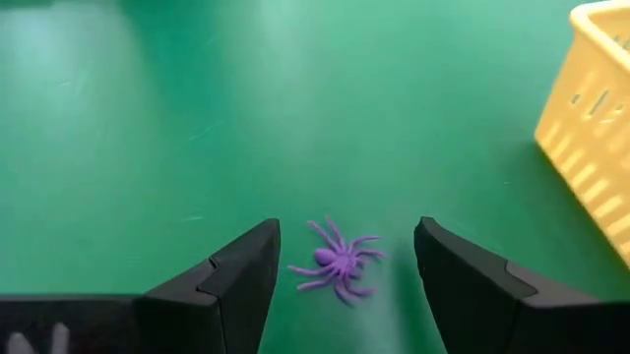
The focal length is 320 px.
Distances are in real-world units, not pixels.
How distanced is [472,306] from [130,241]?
0.127 metres

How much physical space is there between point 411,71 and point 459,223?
10.0cm

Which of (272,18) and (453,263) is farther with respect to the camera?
(272,18)

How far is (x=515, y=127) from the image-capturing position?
0.165 metres

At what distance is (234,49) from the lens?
199 millimetres

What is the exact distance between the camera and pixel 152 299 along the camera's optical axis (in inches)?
1.48

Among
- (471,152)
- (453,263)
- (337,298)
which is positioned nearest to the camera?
(453,263)

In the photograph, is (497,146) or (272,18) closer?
(497,146)

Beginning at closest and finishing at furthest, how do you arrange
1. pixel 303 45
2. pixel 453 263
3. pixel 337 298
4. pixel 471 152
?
pixel 453 263 < pixel 337 298 < pixel 471 152 < pixel 303 45

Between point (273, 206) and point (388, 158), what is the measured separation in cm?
6.1

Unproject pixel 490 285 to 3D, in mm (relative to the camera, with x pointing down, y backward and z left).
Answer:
(22, -65, -36)

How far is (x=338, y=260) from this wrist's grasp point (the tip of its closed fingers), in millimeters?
23

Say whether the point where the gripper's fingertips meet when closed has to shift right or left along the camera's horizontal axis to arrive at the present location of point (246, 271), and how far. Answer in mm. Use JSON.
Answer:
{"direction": "left", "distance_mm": 26}

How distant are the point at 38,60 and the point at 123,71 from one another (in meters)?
0.056

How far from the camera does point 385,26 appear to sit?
212 mm

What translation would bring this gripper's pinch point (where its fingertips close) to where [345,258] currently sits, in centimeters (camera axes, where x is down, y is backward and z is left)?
(1.3, -1.8, -0.1)

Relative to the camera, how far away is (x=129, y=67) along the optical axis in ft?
0.621

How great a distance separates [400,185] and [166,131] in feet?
0.395

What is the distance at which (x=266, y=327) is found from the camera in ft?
0.374

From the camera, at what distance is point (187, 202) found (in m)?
0.144

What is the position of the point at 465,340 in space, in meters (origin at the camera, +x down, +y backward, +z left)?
(0.039, -0.075, -0.036)

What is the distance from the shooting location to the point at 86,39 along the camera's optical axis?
0.667 ft

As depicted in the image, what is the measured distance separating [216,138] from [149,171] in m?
0.035

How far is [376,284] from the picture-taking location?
0.401ft

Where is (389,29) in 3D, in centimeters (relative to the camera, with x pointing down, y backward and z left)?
(-9.8, -21.0, -4.9)

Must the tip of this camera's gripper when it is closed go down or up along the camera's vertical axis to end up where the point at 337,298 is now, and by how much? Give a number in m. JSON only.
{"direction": "down", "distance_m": 0.027}

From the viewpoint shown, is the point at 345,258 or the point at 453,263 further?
the point at 345,258
